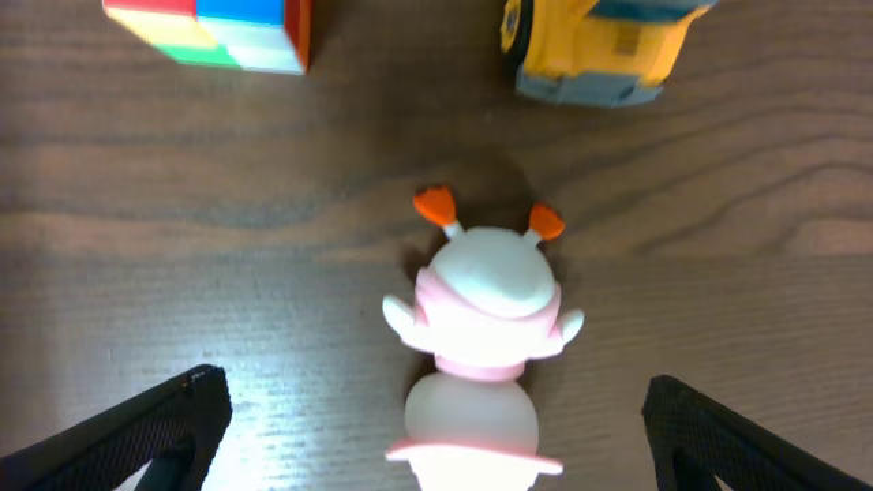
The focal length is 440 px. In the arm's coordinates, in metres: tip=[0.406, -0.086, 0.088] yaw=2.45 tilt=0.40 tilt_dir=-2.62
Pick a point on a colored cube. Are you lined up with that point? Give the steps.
Colored cube: at (220, 29)
Spot straight below the gripper: (405, 327)
Offset right in the image ≈ -0.058 m
Offset up in the image ≈ 0.096 m
Image right, in the arm's axes = (cos(yaw), sin(yaw)) = (cos(2.45), sin(2.45)) = (-0.770, 0.638)
Image up, in the arm's axes = (-sin(yaw), cos(yaw)) = (-0.638, -0.770)
Move = offset right × image right + offset up × image up = -0.058 × (-0.770, 0.638) + 0.096 × (-0.638, -0.770) = (-0.017, -0.111) m
Goal = tip + move = (0.406, -0.086) + (-0.017, -0.111) = (0.389, -0.197) m
Distance to move = √((-0.017)² + (-0.111)²) = 0.112 m
Lined up (within 0.02 m)? 0.112 ≥ 0.02, so no
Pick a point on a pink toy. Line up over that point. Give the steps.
Pink toy: at (484, 307)
Spot straight below the gripper: (405, 327)
Offset right in the image ≈ 0.026 m
Offset up in the image ≈ 0.010 m
Image right, in the arm's axes = (cos(yaw), sin(yaw)) = (cos(2.45), sin(2.45)) = (-0.770, 0.638)
Image up, in the arm's axes = (-sin(yaw), cos(yaw)) = (-0.638, -0.770)
Move = offset right × image right + offset up × image up = 0.026 × (-0.770, 0.638) + 0.010 × (-0.638, -0.770) = (-0.026, 0.009) m
Goal = tip + move = (0.406, -0.086) + (-0.026, 0.009) = (0.380, -0.077) m
Distance to move = √((-0.026)² + 0.009²) = 0.028 m
Lined up to begin with (within 0.02 m)? 0.028 ≥ 0.02, so no
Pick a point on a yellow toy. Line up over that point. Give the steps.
Yellow toy: at (600, 48)
Spot straight below the gripper: (405, 327)
Offset right in the image ≈ 0.063 m
Offset up in the image ≈ 0.096 m
Image right, in the arm's axes = (cos(yaw), sin(yaw)) = (cos(2.45), sin(2.45)) = (-0.770, 0.638)
Image up, in the arm's axes = (-sin(yaw), cos(yaw)) = (-0.638, -0.770)
Move = offset right × image right + offset up × image up = 0.063 × (-0.770, 0.638) + 0.096 × (-0.638, -0.770) = (-0.110, -0.034) m
Goal = tip + move = (0.406, -0.086) + (-0.110, -0.034) = (0.296, -0.120) m
Distance to move = √((-0.110)² + (-0.034)²) = 0.115 m
Lined up to begin with (within 0.02 m)? 0.115 ≥ 0.02, so no
